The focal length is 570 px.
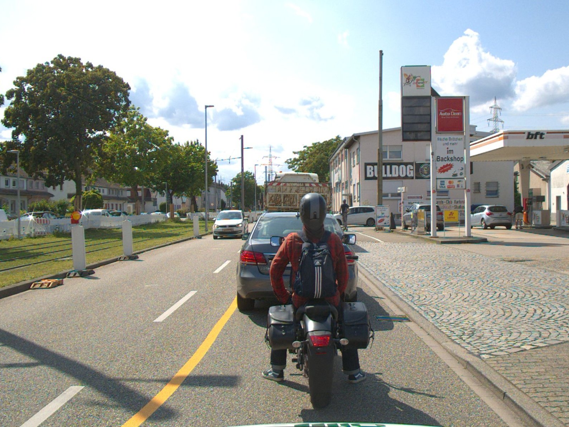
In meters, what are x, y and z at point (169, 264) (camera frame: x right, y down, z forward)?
(-3.25, 1.38, 16.35)

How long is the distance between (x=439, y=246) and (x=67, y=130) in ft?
99.3

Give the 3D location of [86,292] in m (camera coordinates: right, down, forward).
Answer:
(-3.86, 1.47, 11.40)

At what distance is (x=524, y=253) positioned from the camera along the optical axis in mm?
17715

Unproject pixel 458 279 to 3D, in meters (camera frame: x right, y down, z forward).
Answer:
(3.60, 1.30, 11.75)

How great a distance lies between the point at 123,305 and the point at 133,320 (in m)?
1.50

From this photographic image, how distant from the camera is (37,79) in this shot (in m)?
40.1

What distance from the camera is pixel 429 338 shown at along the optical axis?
23.0 feet

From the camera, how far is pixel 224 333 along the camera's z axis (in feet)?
24.2

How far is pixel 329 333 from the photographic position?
4544 millimetres

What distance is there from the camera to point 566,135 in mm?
28090

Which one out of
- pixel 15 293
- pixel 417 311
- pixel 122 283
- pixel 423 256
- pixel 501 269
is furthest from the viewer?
pixel 423 256

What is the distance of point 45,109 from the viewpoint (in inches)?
1550

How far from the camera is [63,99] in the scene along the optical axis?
41072 mm

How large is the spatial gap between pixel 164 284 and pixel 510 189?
5398 centimetres

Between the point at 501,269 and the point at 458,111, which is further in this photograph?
the point at 458,111

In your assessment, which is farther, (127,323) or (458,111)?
(458,111)

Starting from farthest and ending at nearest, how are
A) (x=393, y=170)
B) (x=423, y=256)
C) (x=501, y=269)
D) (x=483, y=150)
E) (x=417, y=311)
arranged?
(x=393, y=170) → (x=483, y=150) → (x=423, y=256) → (x=501, y=269) → (x=417, y=311)

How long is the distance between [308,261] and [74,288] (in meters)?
8.99

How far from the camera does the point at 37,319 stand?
8.66m

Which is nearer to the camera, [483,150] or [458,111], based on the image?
[458,111]

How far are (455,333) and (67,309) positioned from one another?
613cm

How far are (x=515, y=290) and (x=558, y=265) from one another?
15.4 feet
